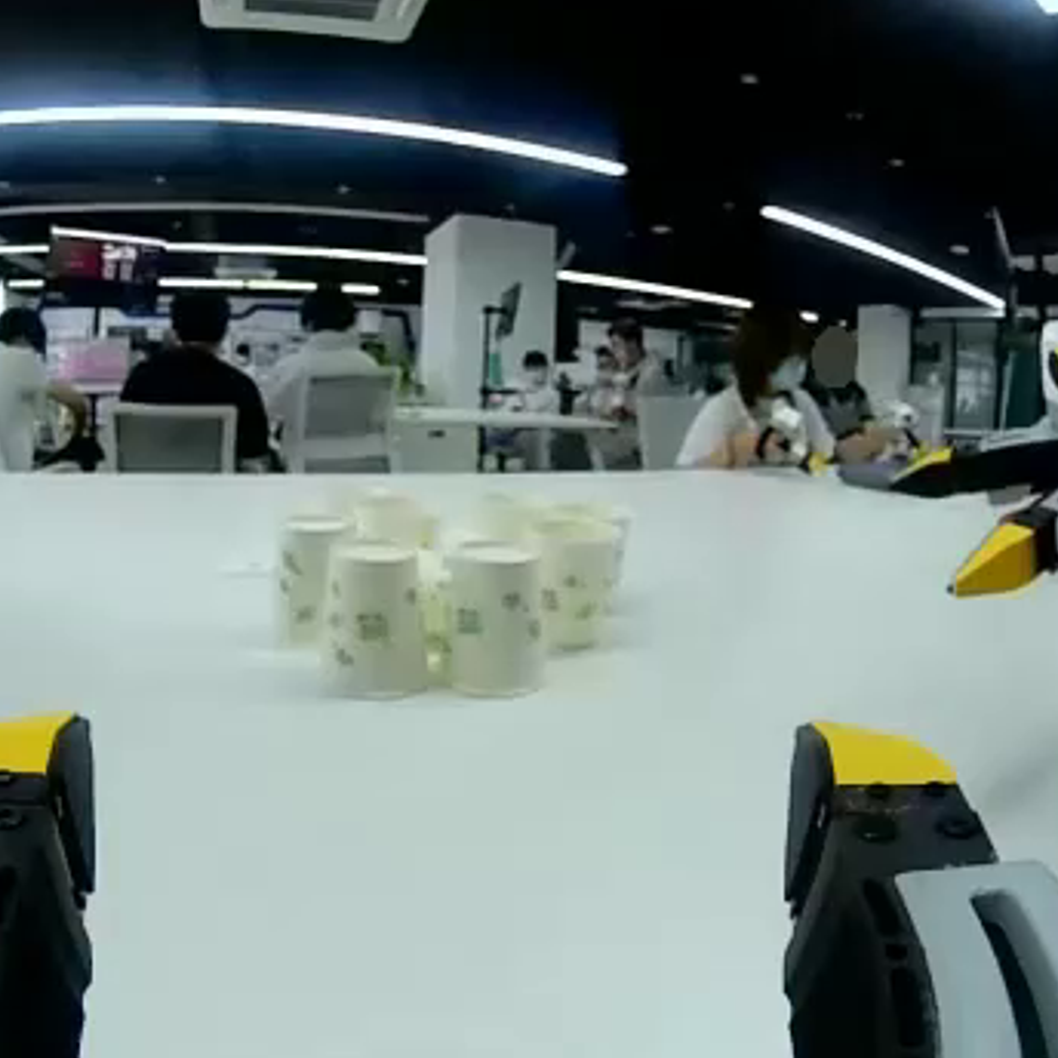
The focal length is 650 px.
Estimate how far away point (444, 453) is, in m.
3.067
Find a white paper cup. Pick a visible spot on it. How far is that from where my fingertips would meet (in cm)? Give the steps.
Where the fingertips would meet: at (444, 687), depth ≈ 12.4 cm
White paper cup: at (379, 656), depth ≈ 35.9 cm
Ahead = object depth - fingertip depth = 35.9 - 12.4 = 23.5 cm
Right of the fingertips ≈ -4.2 cm
Down from the fingertips ≈ 7.6 cm
Straight-line distance = √(ahead² + right² + down²) = √(23.5² + (-4.2)² + 7.6²) = 25.1 cm
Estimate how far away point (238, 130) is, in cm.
382.7
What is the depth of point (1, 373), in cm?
175.1
